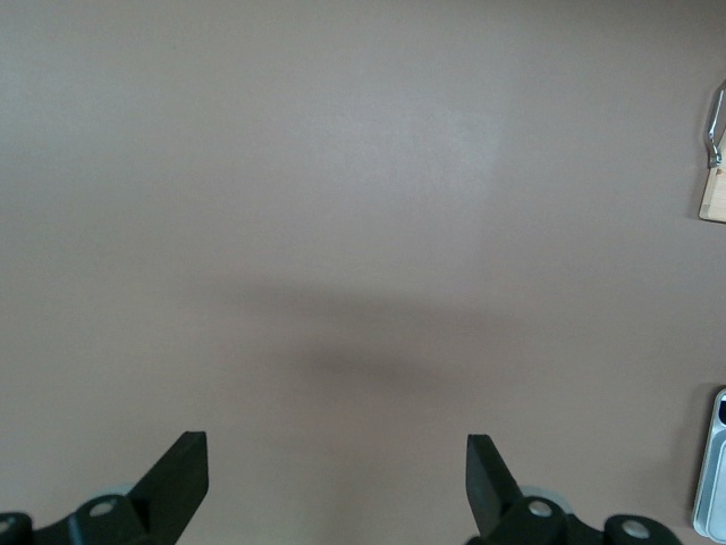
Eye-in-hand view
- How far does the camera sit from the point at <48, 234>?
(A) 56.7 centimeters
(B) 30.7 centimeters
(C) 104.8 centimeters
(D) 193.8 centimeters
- (A) 56.7 centimeters
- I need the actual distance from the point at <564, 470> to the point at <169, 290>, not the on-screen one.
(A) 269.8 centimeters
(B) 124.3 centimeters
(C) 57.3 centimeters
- (C) 57.3 centimeters
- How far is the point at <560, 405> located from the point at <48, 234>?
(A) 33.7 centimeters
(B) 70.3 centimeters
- (B) 70.3 centimeters
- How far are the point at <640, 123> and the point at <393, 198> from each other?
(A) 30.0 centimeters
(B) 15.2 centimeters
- (A) 30.0 centimeters
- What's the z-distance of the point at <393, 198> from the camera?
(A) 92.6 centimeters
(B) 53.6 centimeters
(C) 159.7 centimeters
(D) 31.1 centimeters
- (B) 53.6 centimeters
